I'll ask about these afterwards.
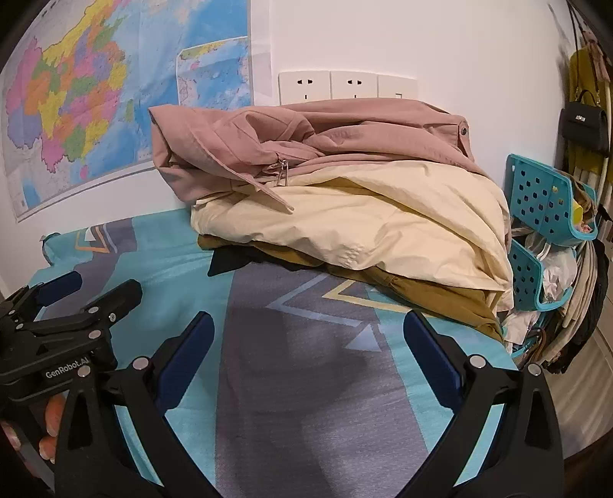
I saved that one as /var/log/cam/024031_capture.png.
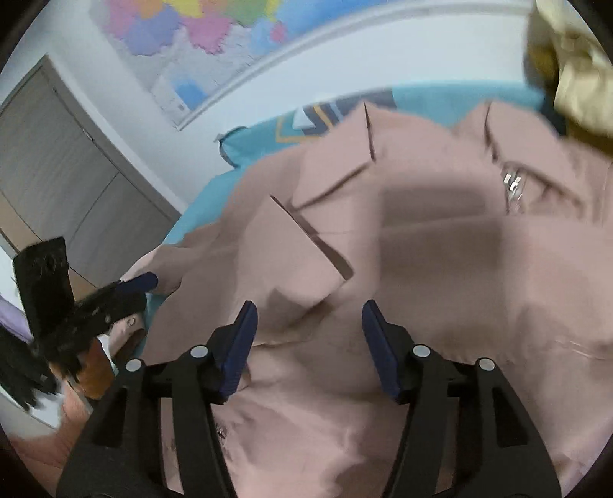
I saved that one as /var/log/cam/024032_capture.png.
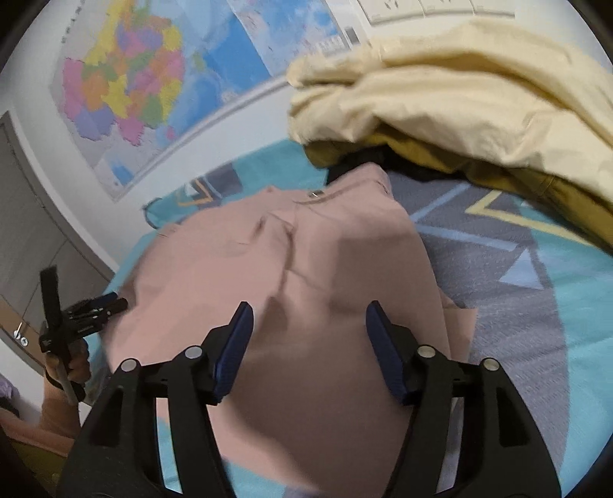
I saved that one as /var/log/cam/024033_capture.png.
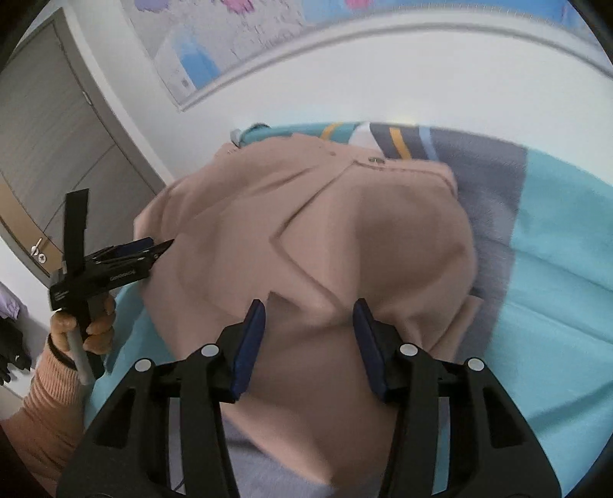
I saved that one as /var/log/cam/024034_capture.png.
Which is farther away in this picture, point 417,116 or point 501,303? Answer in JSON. {"answer": "point 417,116"}
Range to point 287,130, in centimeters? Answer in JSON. {"answer_cm": 27.6}
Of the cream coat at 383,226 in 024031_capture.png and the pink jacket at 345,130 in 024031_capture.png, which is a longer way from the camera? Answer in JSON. {"answer": "pink jacket"}
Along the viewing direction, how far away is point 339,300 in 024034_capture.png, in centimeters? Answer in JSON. {"answer_cm": 11.1}
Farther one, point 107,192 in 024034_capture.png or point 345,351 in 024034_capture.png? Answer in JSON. {"answer": "point 107,192 in 024034_capture.png"}
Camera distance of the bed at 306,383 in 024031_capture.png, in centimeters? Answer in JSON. {"answer_cm": 19.9}
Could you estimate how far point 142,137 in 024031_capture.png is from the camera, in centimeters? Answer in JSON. {"answer_cm": 33.7}
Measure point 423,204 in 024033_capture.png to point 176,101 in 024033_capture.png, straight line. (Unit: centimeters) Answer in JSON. {"answer_cm": 48.8}
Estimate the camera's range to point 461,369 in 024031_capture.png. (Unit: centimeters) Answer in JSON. {"answer_cm": 6.2}
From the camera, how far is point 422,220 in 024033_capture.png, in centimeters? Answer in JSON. {"answer_cm": 18.2}
